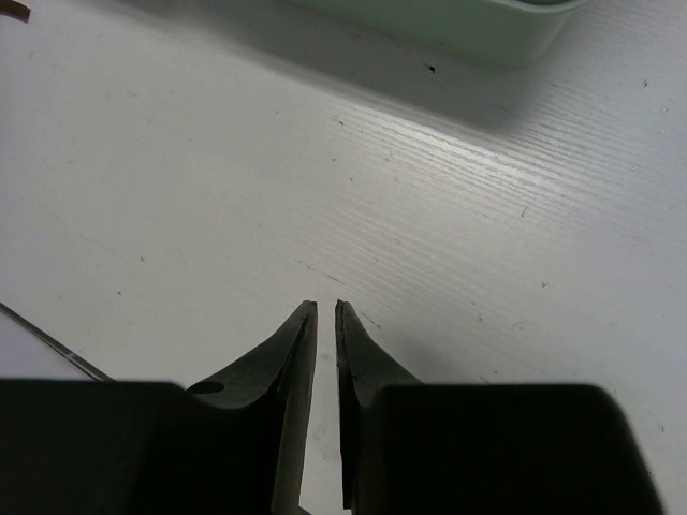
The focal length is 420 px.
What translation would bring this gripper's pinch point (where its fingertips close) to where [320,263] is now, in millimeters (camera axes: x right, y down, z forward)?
(-9, -17, 122)

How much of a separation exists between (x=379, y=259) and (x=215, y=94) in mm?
158

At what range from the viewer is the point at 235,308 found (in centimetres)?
29.2

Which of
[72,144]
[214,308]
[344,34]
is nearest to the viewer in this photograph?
[344,34]

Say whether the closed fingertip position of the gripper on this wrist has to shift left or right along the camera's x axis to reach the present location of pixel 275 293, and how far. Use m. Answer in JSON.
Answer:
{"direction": "left", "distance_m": 0.040}

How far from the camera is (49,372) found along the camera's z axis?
34.7cm

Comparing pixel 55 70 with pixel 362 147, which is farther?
pixel 55 70

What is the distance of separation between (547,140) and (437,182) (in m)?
0.06

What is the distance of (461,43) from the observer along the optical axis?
0.21m

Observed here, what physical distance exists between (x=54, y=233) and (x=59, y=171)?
5.0cm

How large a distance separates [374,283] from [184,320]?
14.5 cm

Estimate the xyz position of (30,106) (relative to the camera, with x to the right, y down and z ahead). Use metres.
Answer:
(-0.251, -0.126, 0.332)

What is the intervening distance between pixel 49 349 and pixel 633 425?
1.377ft

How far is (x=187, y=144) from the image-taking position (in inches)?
11.55

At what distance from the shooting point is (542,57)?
22.5 centimetres

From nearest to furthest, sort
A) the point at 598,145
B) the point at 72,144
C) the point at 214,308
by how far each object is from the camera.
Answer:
the point at 598,145
the point at 214,308
the point at 72,144

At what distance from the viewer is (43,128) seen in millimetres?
330

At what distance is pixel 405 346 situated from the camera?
0.26 metres

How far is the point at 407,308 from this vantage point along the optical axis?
0.26m

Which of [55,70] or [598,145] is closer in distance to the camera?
[598,145]

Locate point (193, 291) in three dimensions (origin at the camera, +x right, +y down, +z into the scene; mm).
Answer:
(-108, 20, 301)

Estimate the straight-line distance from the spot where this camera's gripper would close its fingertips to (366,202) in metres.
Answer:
0.12

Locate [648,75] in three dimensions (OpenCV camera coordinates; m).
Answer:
(0.155, -0.096, 0.212)

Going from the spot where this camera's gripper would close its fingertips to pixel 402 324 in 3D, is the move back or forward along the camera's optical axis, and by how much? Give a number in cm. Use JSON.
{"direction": "forward", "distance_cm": 11.0}

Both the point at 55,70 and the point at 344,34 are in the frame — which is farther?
the point at 55,70

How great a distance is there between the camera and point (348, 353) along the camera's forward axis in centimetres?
9.6

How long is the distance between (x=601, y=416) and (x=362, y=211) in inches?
9.19
